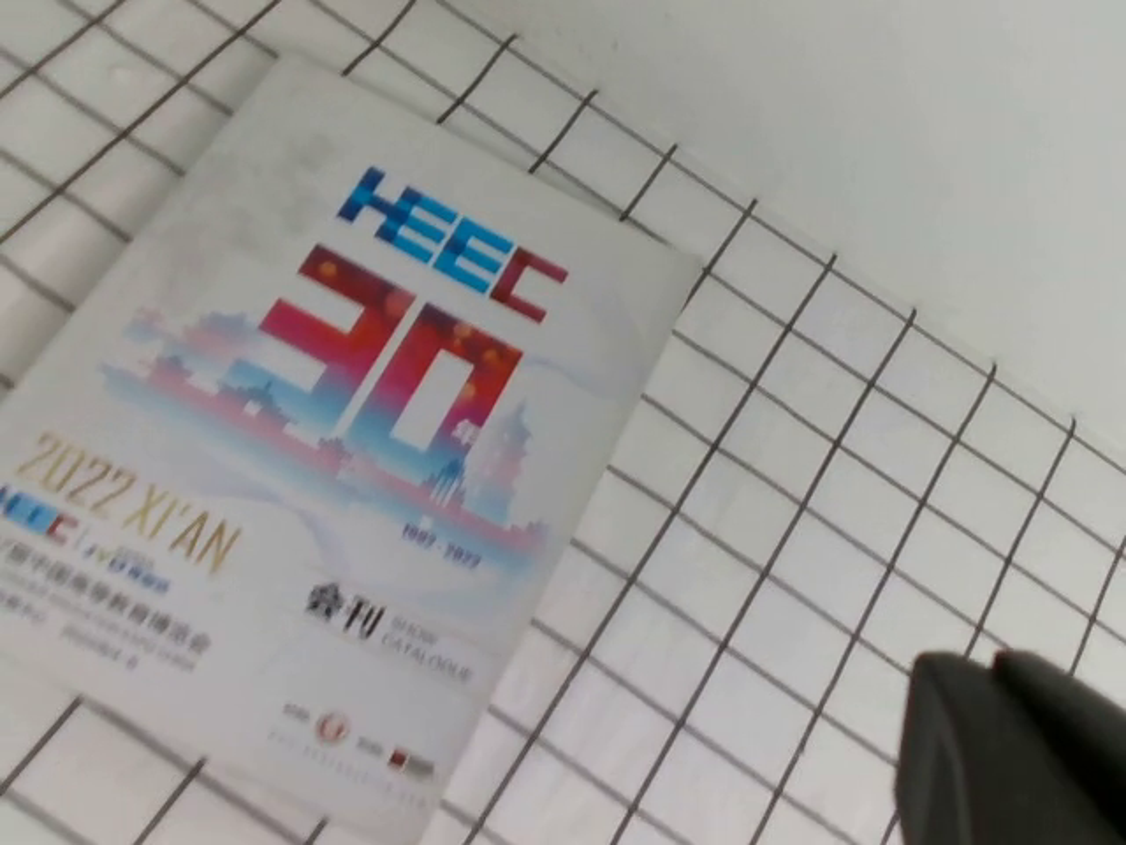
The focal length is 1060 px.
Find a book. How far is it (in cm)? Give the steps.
Position in the image: (333, 440)
Endpoints: (154, 733), (456, 138)
Apparent size = sqrt((456 - 154)**2 + (733 - 138)**2) = 667 px
Real size ~ 29.0 cm
Depth = focal length * real size / apparent size = 1060 * 29.0 / 667 = 46.1 cm
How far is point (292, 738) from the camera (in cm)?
38.9
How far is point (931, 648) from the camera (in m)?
0.49
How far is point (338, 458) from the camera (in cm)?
43.1
